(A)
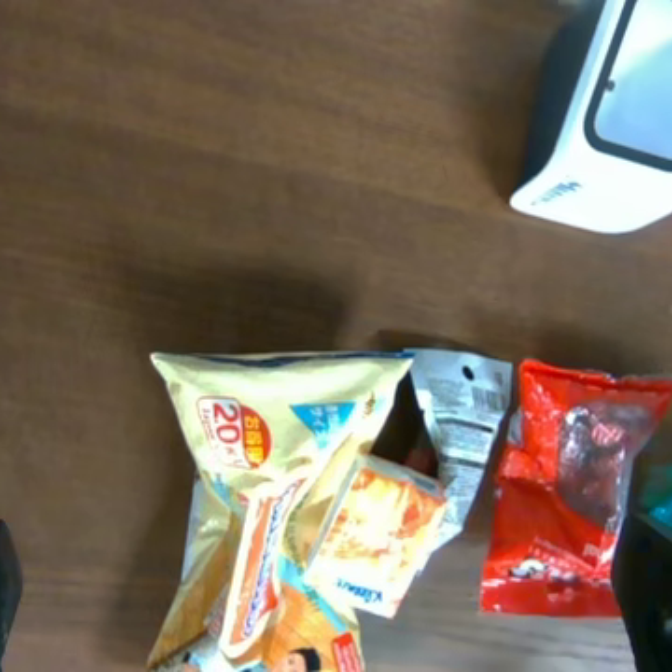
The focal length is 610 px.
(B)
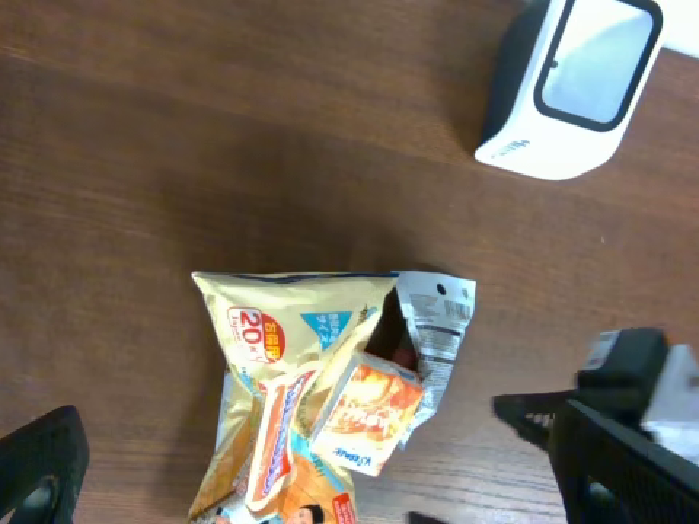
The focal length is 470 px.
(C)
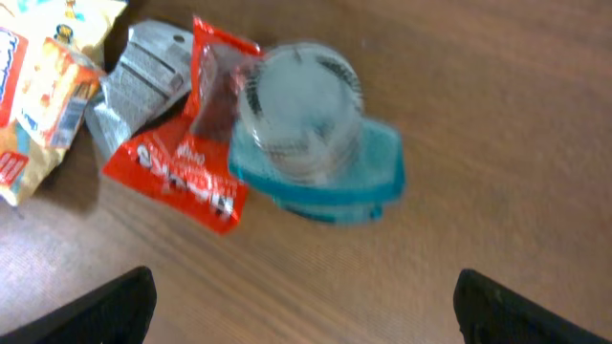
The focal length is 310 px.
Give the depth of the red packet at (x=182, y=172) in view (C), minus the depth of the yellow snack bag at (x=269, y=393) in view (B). -54 mm
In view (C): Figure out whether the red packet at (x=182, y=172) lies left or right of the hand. left
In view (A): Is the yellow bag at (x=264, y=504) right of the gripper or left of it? left
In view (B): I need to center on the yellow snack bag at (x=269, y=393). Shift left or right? left
